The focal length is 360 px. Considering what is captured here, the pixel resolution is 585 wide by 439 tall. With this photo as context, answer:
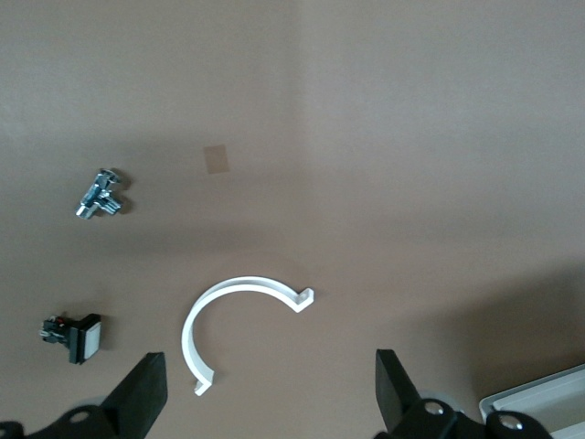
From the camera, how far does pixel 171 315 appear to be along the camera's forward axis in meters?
0.438

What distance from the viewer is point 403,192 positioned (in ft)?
1.354

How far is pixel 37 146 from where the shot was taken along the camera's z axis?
1.224 feet

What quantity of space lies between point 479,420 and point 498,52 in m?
0.496

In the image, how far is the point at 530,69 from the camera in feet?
1.256

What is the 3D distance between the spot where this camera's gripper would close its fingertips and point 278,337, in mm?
305

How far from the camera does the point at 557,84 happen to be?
0.389 m

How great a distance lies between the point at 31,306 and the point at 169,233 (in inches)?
7.67

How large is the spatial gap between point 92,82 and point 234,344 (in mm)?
340

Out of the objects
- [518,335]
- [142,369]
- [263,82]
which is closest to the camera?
[142,369]

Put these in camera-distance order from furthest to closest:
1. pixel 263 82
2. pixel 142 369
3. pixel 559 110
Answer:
pixel 559 110 > pixel 263 82 > pixel 142 369

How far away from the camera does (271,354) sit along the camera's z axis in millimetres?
463

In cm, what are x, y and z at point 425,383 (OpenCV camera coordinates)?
(18.2, 22.4, 49.2)

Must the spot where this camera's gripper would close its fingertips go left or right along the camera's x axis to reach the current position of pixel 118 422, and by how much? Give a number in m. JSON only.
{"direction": "left", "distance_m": 0.046}

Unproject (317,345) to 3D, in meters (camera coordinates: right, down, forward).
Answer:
(0.029, 0.160, 0.463)

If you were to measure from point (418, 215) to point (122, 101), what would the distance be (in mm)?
352

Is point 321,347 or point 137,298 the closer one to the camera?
point 137,298

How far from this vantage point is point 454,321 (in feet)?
1.531

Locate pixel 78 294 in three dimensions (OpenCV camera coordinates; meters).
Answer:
(-0.261, 0.085, 0.423)

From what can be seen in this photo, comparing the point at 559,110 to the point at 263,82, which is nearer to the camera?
the point at 263,82

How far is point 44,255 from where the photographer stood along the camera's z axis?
1.334ft

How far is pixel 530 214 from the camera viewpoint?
431 mm

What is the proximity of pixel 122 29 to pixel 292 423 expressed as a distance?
525mm

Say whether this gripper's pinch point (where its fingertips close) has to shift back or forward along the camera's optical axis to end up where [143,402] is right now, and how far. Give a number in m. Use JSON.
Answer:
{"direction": "back", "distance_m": 0.036}

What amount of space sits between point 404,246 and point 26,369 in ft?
1.642

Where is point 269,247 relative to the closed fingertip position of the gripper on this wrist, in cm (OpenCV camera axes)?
(-2.1, -3.4, 25.7)

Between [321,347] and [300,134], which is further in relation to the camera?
[321,347]
